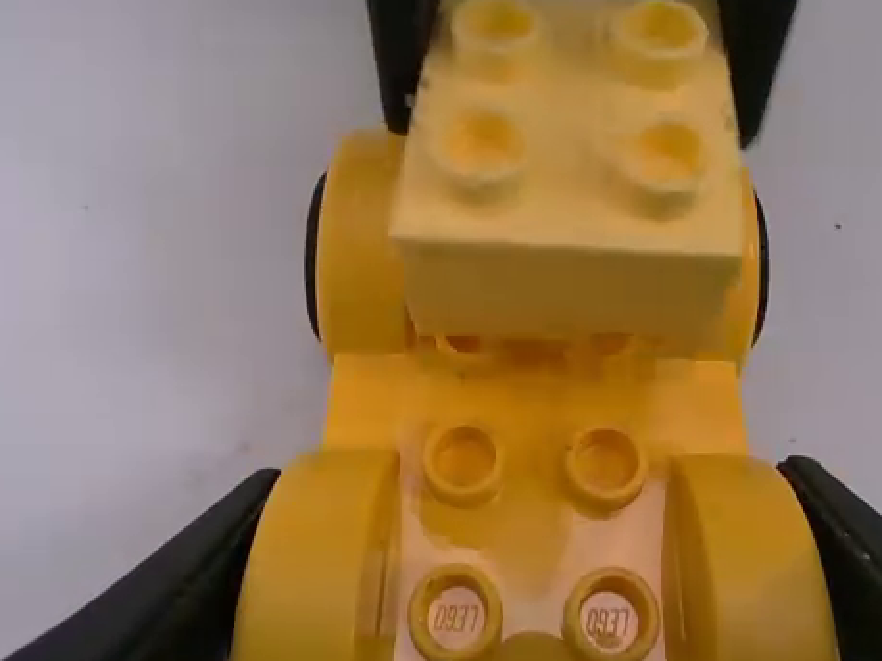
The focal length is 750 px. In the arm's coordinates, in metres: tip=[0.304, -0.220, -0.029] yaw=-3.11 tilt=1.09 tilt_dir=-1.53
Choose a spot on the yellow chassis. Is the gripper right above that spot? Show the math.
Yellow chassis: at (531, 408)
Spot straight below the gripper: (531, 508)
Offset right in the picture ≈ 0.000 m
Offset up in the picture ≈ 0.009 m
Picture right, in the arm's axes = (cos(yaw), sin(yaw)) = (cos(-3.11), sin(-3.11)) = (-1.000, -0.032)
Picture up, in the arm's axes = (-sin(yaw), cos(yaw)) = (0.032, -1.000)
Move = offset right · picture right + offset up · picture up = 0.000 · (-1.000, -0.032) + 0.009 · (0.032, -1.000) = (0.000, -0.009) m
Goal = tip + move = (0.304, -0.220) + (0.000, -0.009) = (0.304, -0.229) m
Distance to move = √(0.000² + (-0.009)²) = 0.009 m
Lined up (within 0.02 m)? 0.009 < 0.02, so yes
